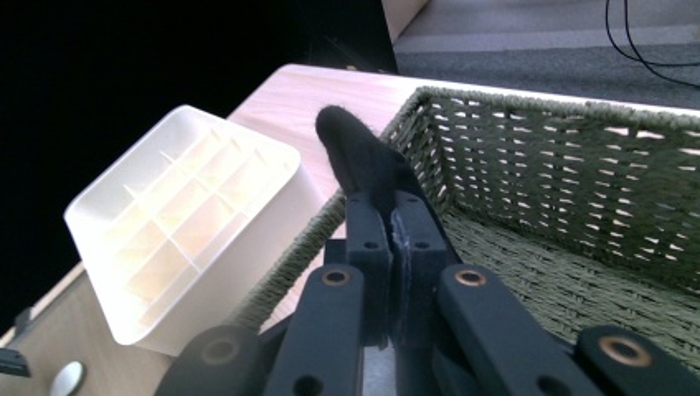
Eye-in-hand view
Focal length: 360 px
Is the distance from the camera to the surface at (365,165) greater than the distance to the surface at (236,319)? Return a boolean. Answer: False
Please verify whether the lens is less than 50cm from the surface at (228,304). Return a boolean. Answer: True
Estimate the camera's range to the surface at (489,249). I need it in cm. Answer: Looks like 25.9cm.
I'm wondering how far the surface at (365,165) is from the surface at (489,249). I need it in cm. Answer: Straight line: 17.5cm.
